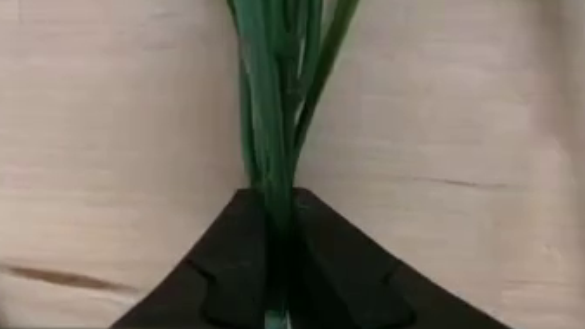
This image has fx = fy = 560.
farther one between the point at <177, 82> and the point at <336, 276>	the point at <177, 82>
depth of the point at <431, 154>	11.2 cm
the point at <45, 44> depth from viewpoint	9.8 cm
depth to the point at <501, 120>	11.3 cm
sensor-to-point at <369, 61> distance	10.7 cm
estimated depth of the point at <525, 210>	11.6 cm
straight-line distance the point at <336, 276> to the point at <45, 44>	6.8 cm
